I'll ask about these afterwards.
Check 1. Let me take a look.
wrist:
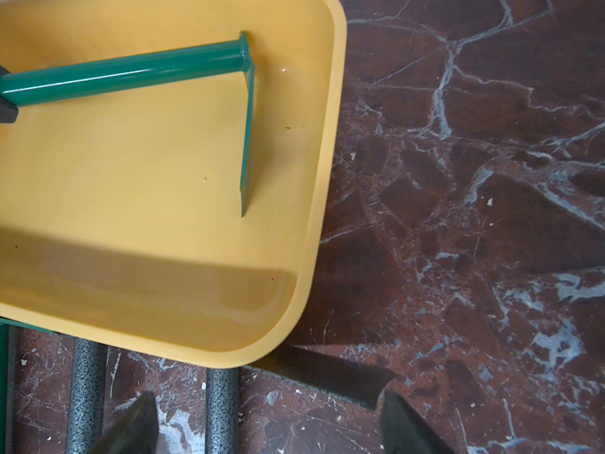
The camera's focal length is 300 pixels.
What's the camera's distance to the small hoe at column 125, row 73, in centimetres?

22.6 centimeters.

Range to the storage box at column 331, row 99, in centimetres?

19.1 centimeters.

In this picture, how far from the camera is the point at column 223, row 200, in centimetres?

25.5 centimeters.

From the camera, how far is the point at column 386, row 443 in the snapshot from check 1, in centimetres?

9.3 centimeters.

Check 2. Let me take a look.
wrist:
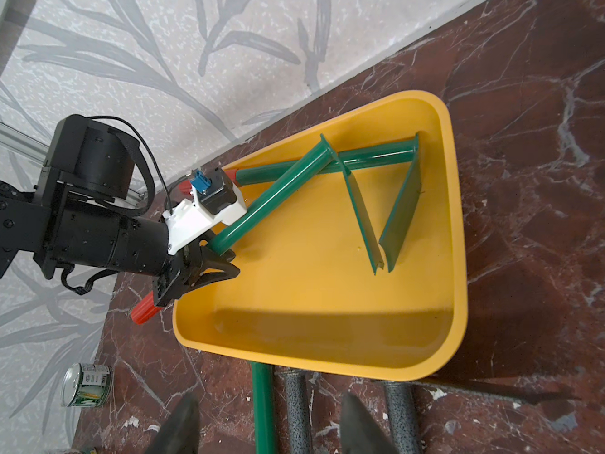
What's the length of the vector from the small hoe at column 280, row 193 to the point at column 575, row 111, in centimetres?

27.1 centimeters.

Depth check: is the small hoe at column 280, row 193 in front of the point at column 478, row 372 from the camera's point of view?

No.

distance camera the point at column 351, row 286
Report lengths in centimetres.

34.9 centimeters.

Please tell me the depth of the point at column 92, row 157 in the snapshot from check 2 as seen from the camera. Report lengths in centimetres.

25.5 centimeters.

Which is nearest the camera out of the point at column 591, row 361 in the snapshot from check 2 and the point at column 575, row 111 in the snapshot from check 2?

The point at column 591, row 361 in the snapshot from check 2.

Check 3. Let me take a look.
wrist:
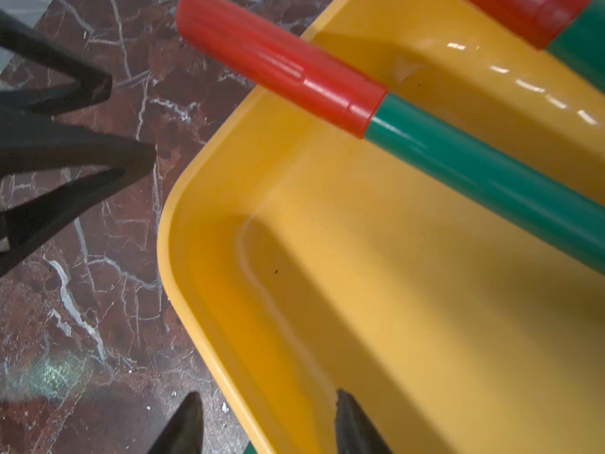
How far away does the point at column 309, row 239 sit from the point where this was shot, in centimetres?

21.3 centimeters.

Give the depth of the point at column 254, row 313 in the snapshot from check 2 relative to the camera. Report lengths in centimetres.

41.2 centimeters.

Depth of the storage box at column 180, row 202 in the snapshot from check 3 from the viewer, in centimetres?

16.8 centimeters.

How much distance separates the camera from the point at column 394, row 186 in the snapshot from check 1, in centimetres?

25.0 centimeters.

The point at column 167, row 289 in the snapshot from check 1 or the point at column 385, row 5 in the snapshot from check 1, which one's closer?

The point at column 167, row 289 in the snapshot from check 1.

